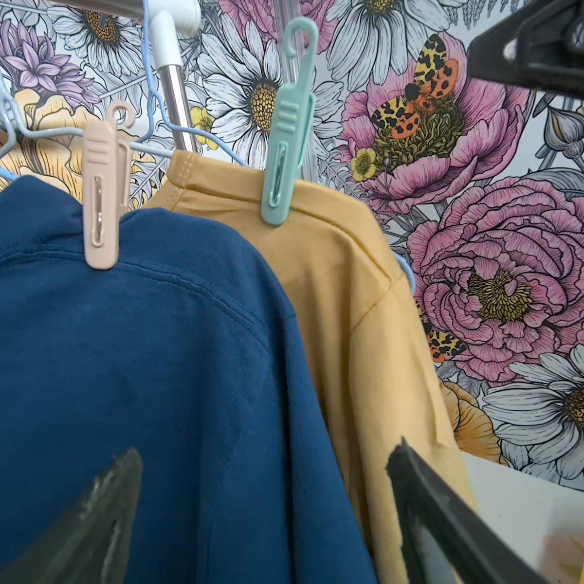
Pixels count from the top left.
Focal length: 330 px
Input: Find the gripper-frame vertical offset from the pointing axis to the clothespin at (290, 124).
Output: 8.2 centimeters up
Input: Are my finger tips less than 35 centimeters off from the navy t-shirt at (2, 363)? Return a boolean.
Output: true
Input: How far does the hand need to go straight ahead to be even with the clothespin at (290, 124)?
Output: 8.4 centimeters
